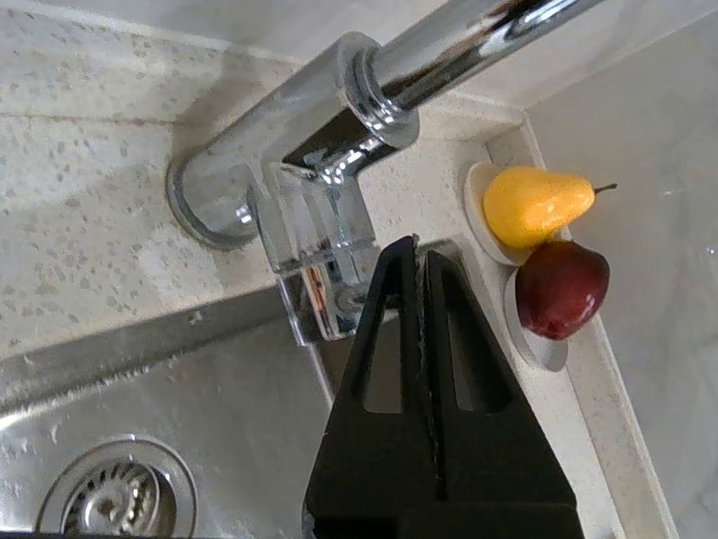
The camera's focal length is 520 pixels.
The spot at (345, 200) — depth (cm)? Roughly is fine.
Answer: 23
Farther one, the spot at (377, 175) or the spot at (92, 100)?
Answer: spot at (377, 175)
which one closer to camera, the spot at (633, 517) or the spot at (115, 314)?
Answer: spot at (115, 314)
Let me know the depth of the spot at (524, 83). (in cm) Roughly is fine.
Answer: 47
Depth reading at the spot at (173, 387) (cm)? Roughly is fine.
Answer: 46
